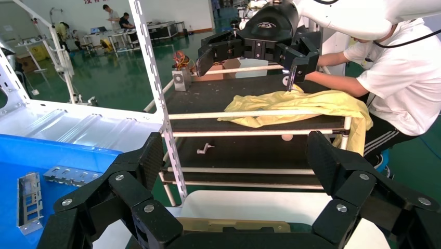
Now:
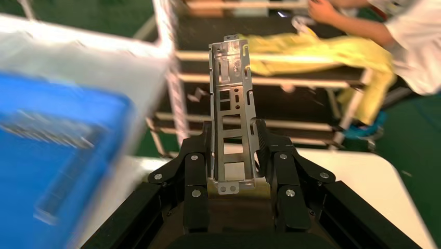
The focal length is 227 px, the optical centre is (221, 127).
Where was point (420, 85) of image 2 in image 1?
[408, 127]
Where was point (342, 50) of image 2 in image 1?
[319, 102]
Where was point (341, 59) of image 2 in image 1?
[319, 110]
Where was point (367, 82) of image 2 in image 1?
[349, 128]
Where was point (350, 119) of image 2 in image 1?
hidden
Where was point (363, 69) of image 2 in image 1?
[344, 117]
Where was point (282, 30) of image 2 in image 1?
[275, 89]
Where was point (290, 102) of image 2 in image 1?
[288, 151]
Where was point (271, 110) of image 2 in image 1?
[269, 159]
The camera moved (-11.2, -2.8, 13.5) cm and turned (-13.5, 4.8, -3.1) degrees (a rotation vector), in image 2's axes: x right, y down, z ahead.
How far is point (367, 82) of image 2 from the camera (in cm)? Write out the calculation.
Match in image 1: (349, 128)
Lens distortion: small
Corrected for the turn = (349, 128) rotated by (13.5, -4.8, 3.1) degrees = (329, 81)
Disparity in x = 329 − 367 = -38 px
Pixels from centre = 329 − 221 = 108 px
Depth = (focal length × move right − pixels from centre × move ahead) / disparity = (227 × (-11.2) − 108 × 13.5) / (-38) = (-2542.4 − 1458) / (-38) = -4000.4 / (-38) = 105.3 cm
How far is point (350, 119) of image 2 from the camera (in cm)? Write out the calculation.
Match in image 1: hidden, so can't triangulate
Depth by eye ≈ 123.3 cm
